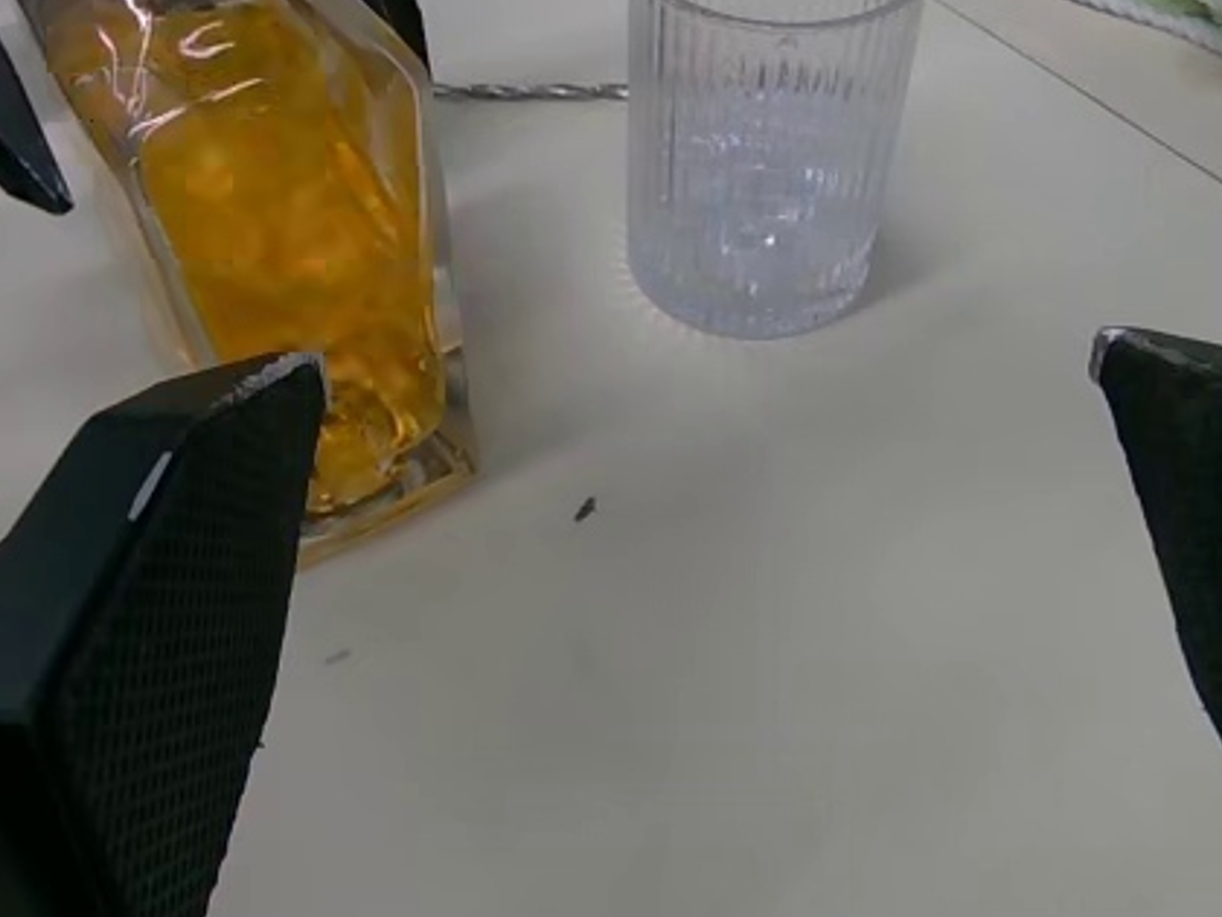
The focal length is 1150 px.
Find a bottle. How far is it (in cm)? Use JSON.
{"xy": [251, 109], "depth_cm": 19.5}
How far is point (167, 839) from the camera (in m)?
0.07
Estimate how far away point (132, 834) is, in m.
0.06
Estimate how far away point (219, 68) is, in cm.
19.5
